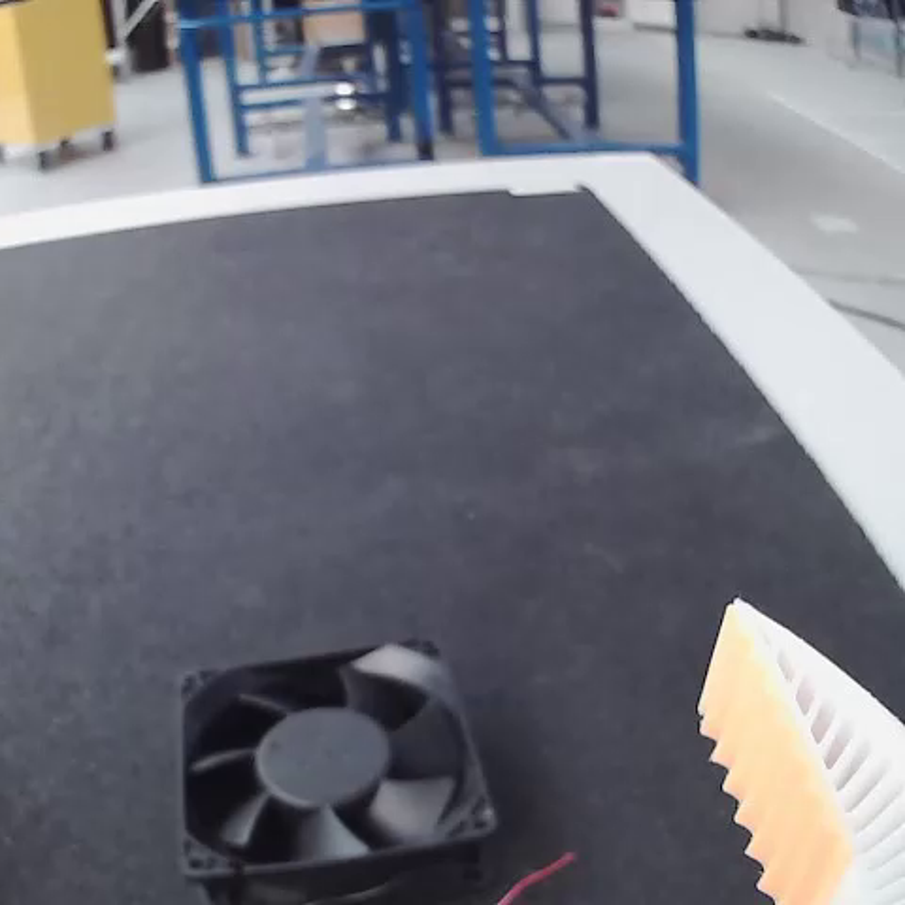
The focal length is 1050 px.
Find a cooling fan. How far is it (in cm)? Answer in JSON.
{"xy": [332, 777], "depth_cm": 30.5}
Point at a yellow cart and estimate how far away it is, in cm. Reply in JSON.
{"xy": [44, 76], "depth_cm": 376.3}
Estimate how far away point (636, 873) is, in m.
0.29
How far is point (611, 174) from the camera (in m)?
0.99
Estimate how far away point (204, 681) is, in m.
0.35
